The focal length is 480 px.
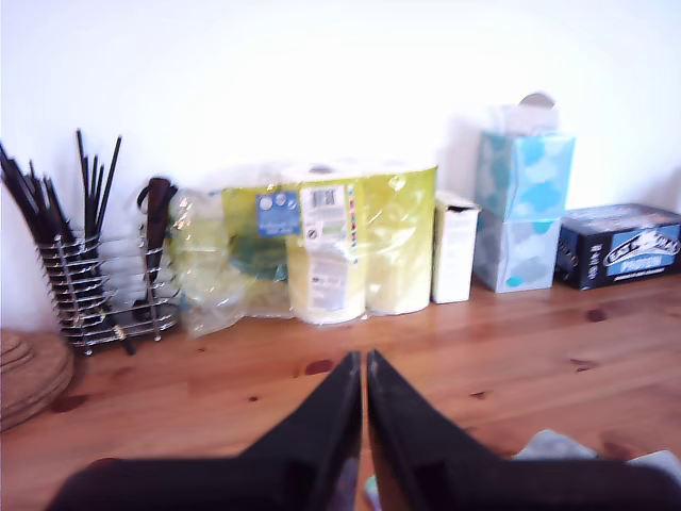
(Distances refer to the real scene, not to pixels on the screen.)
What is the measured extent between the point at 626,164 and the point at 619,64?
7.01 inches

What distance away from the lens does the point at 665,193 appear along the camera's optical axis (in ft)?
3.065

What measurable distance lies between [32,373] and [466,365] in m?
0.484

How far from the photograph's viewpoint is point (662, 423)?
474 mm

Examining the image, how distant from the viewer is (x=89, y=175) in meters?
0.629

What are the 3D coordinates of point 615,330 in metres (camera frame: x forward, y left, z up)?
(0.647, -0.358, -0.092)

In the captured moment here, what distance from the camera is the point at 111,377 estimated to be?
565mm

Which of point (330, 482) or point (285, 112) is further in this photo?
point (285, 112)

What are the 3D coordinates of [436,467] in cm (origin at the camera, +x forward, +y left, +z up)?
(6.2, -1.1, -2.6)

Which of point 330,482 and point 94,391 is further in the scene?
point 94,391

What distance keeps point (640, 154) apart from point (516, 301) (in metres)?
0.406

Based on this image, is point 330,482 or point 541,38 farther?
point 541,38

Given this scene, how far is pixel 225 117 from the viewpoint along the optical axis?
659mm

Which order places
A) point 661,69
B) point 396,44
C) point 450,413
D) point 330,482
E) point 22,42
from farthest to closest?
1. point 661,69
2. point 396,44
3. point 22,42
4. point 450,413
5. point 330,482

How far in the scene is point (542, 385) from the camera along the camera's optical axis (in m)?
0.535

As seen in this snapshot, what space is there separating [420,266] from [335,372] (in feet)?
1.924

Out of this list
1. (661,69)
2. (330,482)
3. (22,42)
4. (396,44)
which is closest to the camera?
(330,482)

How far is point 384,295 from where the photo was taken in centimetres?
69.7

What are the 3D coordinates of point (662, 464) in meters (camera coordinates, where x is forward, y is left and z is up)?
(0.405, -0.265, -0.171)

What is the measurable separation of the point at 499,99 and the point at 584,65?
162 millimetres

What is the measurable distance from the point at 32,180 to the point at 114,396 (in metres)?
0.261

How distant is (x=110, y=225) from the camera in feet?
2.169

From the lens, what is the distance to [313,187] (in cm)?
60.5
